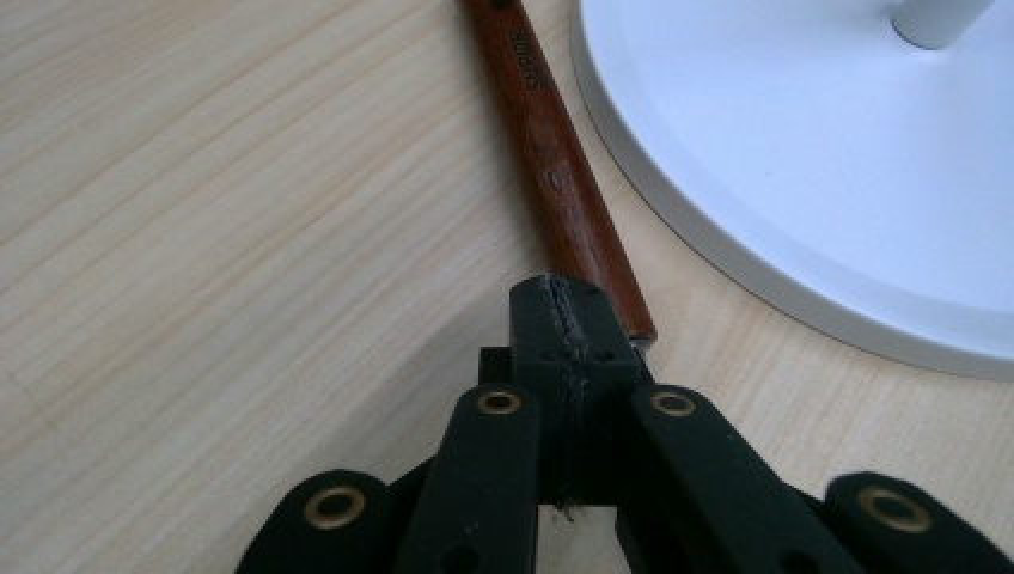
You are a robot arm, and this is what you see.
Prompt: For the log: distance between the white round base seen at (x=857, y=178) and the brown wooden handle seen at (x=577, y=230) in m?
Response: 0.077

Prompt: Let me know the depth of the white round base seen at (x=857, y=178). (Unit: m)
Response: 0.133

